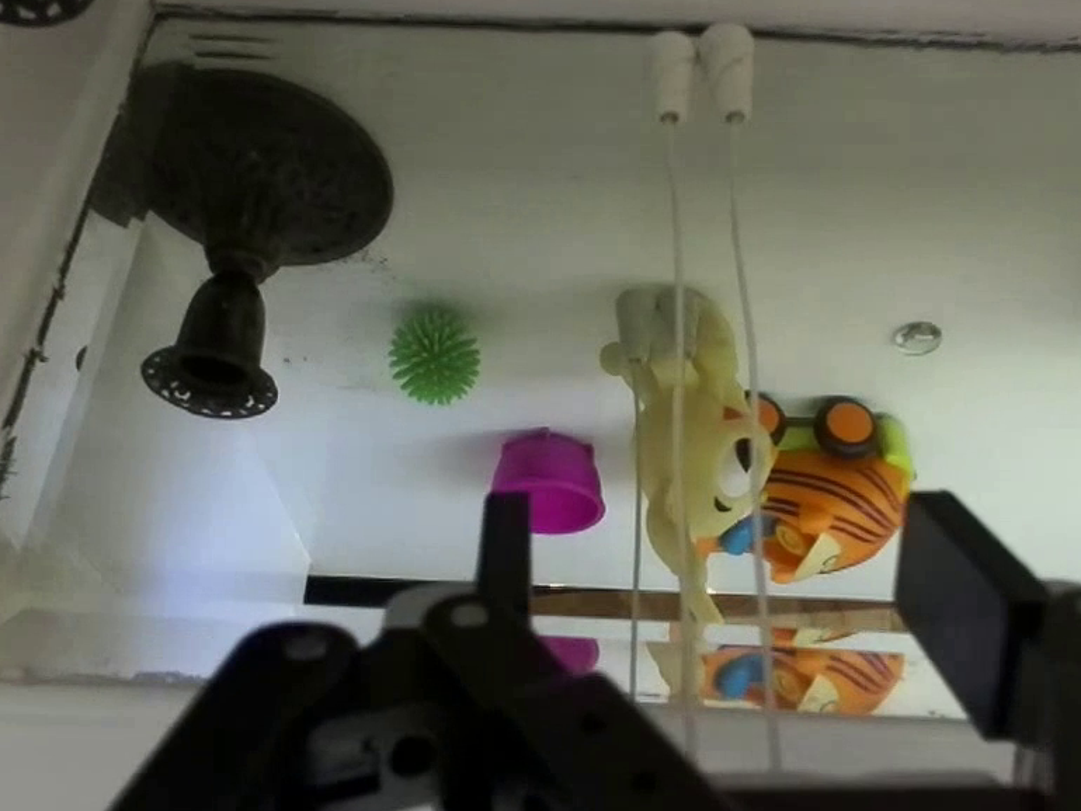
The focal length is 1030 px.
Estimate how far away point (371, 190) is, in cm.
35.8
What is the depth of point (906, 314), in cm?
40.7
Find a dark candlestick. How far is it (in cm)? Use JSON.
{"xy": [275, 164], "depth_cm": 33.8}
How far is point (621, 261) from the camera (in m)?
0.390
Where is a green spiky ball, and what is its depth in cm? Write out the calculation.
Location: (433, 354)
Edges: (433, 299), (433, 404)
Span in pixels = 404 - 299 = 105 px
Real span ~ 4.3 cm
Depth = focal length * real span / span in pixels = 1030 * 4.3 / 105 = 42.2 cm
